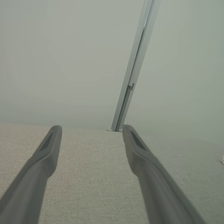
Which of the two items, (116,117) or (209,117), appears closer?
(116,117)

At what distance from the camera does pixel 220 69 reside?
88.4 cm

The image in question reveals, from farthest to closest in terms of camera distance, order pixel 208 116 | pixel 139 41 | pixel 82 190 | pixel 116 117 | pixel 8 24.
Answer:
1. pixel 208 116
2. pixel 116 117
3. pixel 139 41
4. pixel 8 24
5. pixel 82 190

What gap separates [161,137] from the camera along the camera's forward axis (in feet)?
1.86

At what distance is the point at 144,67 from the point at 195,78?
0.988 feet

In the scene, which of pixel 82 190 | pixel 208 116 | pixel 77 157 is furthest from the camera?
pixel 208 116

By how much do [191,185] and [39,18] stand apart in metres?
0.71

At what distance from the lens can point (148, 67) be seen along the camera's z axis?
0.77 metres

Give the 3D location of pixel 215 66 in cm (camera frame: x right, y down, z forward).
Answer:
(55.0, -24.1, 87.1)

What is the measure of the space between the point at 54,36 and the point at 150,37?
42.6cm

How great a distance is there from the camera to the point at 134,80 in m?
0.77

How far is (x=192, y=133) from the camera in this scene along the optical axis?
1.00m

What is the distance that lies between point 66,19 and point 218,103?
0.94 metres

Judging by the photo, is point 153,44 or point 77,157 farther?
point 153,44

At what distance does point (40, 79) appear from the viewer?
621 mm

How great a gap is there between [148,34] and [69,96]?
0.45m

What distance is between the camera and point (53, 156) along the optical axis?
0.08m

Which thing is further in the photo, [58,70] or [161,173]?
[58,70]

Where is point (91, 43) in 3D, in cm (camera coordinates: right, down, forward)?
(-8.8, -28.7, 64.1)

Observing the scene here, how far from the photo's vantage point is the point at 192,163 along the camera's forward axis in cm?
43.2

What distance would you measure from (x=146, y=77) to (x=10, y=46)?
2.005 feet

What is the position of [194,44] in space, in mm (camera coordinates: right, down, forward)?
(402, -328, 795)

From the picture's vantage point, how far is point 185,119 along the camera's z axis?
3.087ft
